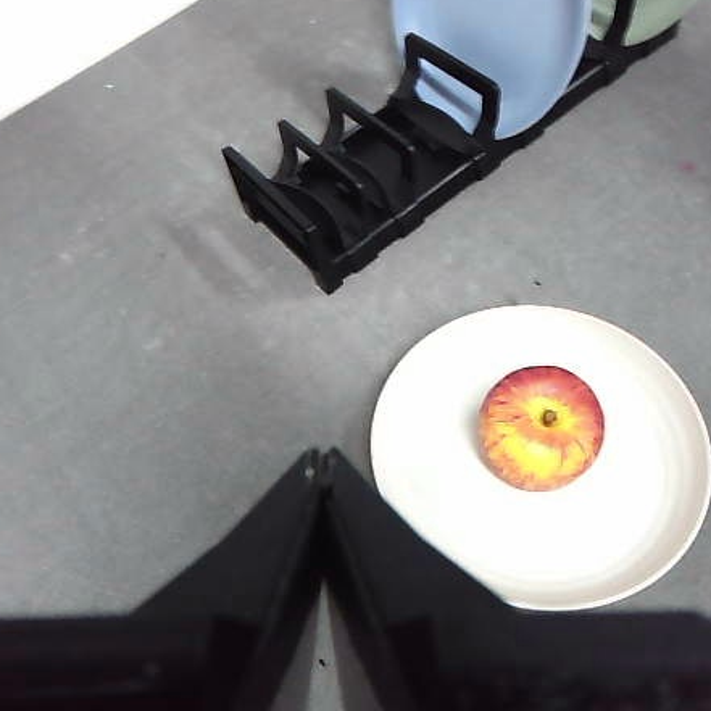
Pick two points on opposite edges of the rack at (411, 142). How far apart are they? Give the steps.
Physical size ≈ 13.2 cm
Opposite edges: (404, 42), (497, 166)
Size in pixels = √((497 - 404)² + (166 - 42)²) = 155 px
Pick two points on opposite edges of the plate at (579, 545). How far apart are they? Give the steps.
Physical size ≈ 20.9 cm
Opposite edges: (412, 348), (682, 554)
Size in pixels = √((682 - 412)² + (554 - 348)²) = 340 px
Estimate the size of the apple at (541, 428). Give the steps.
Physical size ≈ 7.7 cm
Opposite edges: (541, 366), (541, 490)
Size in pixels = 490 - 366 = 124 px
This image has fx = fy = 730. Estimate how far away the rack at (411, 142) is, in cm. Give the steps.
Distance = focal length · physical size / size in pixels = 730 · 13.2 / 155 = 62.2 cm
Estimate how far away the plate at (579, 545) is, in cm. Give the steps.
Distance = focal length · physical size / size in pixels = 730 · 20.9 / 340 = 44.9 cm
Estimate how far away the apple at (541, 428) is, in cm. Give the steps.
Distance = focal length · physical size / size in pixels = 730 · 7.7 / 124 = 45.3 cm
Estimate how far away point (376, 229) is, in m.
0.576
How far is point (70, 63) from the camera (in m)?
0.793
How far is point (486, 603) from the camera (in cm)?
7.8
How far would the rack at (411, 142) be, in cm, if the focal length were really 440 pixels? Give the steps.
Distance = focal length · physical size / size in pixels = 440 · 13.2 / 155 = 37.5 cm
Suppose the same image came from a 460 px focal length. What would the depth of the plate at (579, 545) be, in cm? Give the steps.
Distance = focal length · physical size / size in pixels = 460 · 20.9 / 340 = 28.3 cm
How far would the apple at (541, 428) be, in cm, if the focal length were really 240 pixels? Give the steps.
Distance = focal length · physical size / size in pixels = 240 · 7.7 / 124 = 14.9 cm
